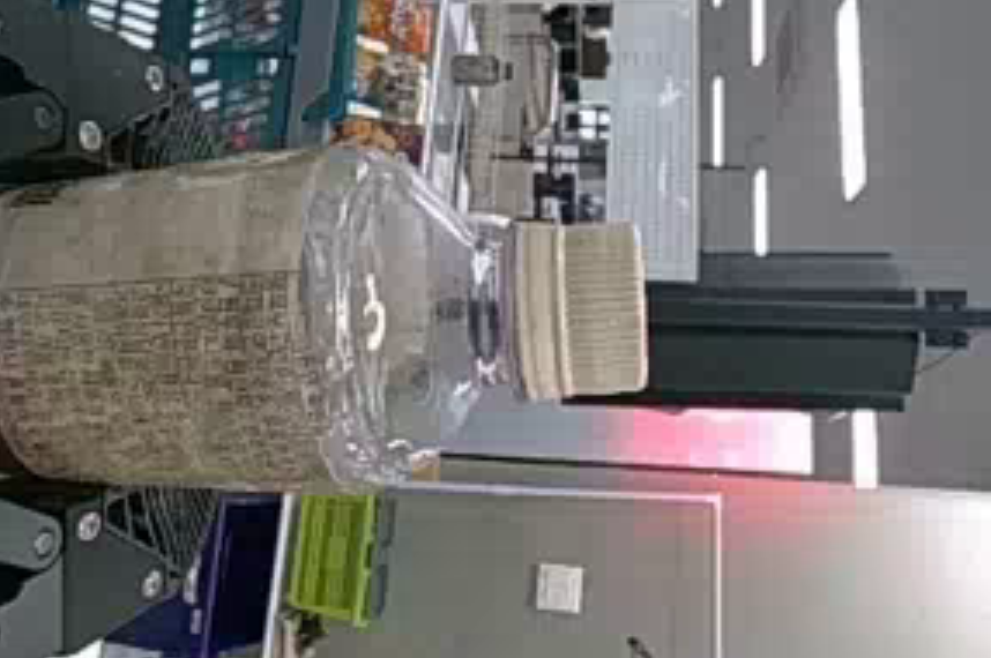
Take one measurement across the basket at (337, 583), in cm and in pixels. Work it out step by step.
Real size ~ 22.1 cm
Opposite edges: (297, 551), (383, 563)
Size in the image = sqrt((383 - 297)**2 + (563 - 551)**2) = 87 px
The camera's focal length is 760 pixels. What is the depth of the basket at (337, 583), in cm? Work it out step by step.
Distance = focal length * real size / size in the image = 760 * 22.1 / 87 = 193.1 cm
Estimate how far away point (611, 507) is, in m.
2.172
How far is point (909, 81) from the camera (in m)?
3.649
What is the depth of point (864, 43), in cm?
424.6
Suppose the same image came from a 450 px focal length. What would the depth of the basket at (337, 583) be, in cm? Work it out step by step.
Distance = focal length * real size / size in the image = 450 * 22.1 / 87 = 114.3 cm
